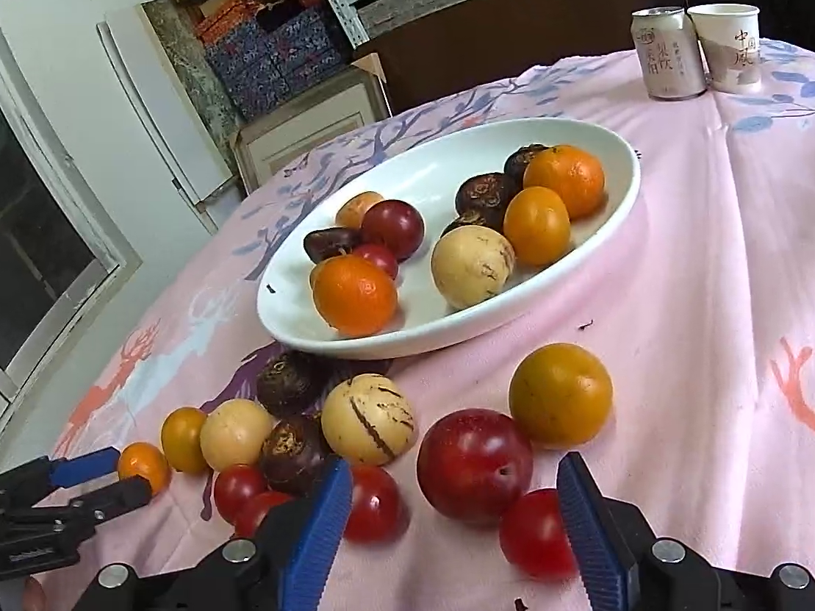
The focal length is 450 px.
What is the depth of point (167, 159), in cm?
121.8
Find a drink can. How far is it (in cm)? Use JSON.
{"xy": [669, 54], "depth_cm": 32.2}
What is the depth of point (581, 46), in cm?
95.0
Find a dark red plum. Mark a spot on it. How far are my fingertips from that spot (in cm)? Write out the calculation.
Where the fingertips would meet: at (460, 473), depth ≈ 12.9 cm
Dark red plum: at (475, 465), depth ≈ 13.8 cm
Forward = object depth − fingertip depth = 13.8 − 12.9 = 0.9 cm
Right of the fingertips ≈ 0.5 cm
Down from the fingertips ≈ 0.0 cm
Total distance = √(forward² + right² + down²) = √(0.9² + 0.5² + 0.0²) = 1.0 cm
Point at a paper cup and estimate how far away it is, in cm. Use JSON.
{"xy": [732, 48], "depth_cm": 28.7}
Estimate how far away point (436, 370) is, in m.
0.217
